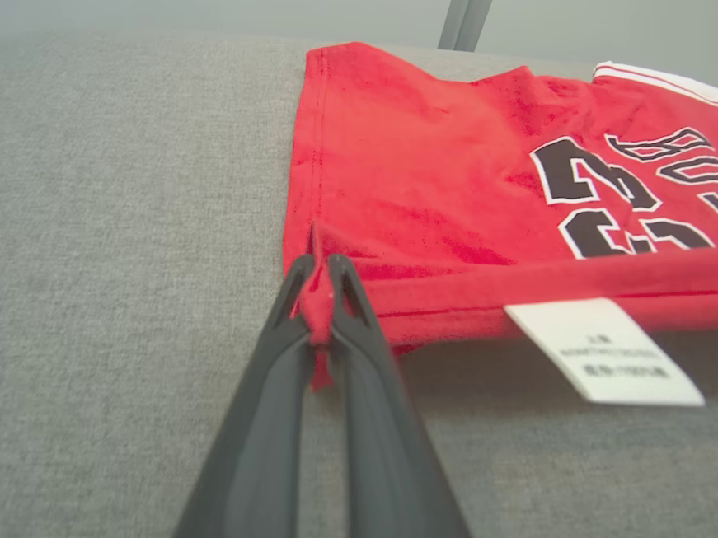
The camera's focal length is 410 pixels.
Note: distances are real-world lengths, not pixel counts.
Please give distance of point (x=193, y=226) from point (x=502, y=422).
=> ~151 mm
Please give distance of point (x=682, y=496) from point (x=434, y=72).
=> ~319 mm
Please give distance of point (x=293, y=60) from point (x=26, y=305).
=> ~271 mm
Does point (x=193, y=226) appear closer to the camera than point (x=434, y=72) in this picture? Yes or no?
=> Yes
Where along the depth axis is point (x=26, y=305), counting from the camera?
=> ~142 mm
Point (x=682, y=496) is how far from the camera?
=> ~156 mm
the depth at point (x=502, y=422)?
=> ~157 mm
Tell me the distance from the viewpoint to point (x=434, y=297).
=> ~123 mm
